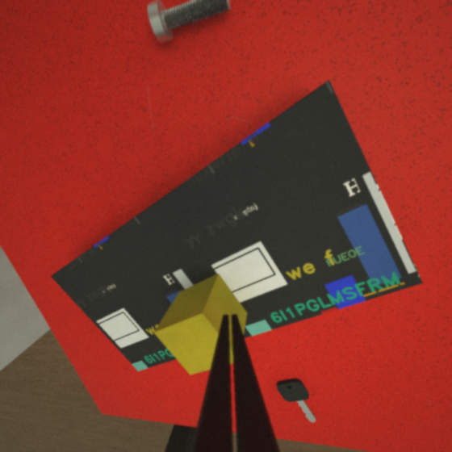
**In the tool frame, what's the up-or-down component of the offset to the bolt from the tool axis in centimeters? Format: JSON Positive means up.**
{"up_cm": 13.8}

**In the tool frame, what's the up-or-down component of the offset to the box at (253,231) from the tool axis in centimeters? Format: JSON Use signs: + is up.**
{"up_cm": 3.2}

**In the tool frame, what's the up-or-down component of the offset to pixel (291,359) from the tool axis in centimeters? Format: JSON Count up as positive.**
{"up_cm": -9.1}

